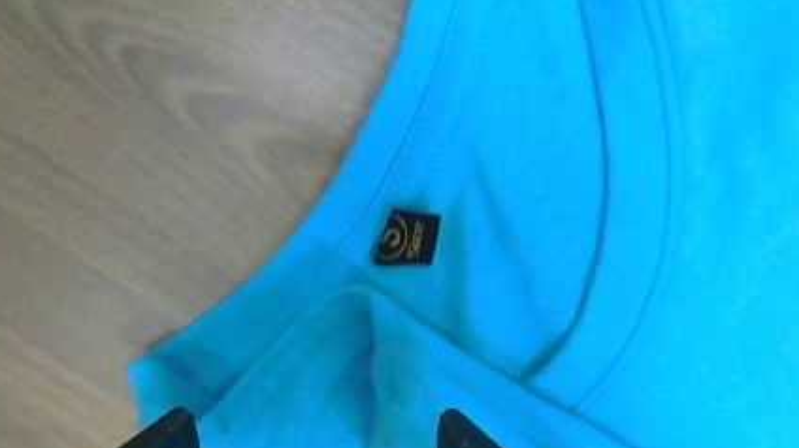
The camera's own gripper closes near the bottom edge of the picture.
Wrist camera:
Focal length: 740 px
- end effector lateral offset to the collar label: right: 2.4 centimeters
- fingertip distance (the bunched shoulder cloth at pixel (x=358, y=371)): 7.1 centimeters
- the collar label depth along approach from the fingertips: 7.2 centimeters
